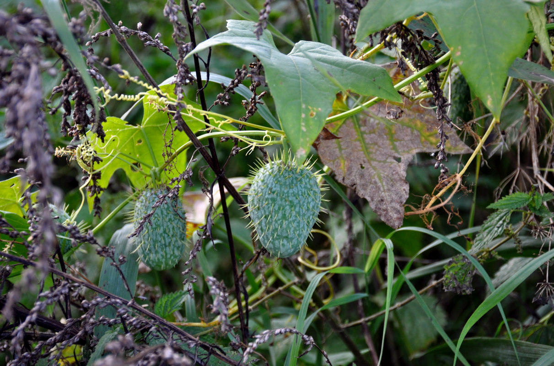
1. Camera-to-withered leaf at pixel (383, 154) range?
Depth: 27.8 centimeters.
2. Camera-to-grass blade at pixel (388, 288) range?
Depth: 23.8 centimeters.
3. Camera-to-large spiky green fruit at pixel (283, 206) range?
Depth: 21.8 centimeters.
4. Camera-to-spot at (397, 147) range?
Depth: 28.1 centimeters.
5. Camera-to-spot at (313, 201) range?
Depth: 22.5 centimeters.
6. Camera-to-spot at (165, 212) range?
Depth: 24.8 centimeters.
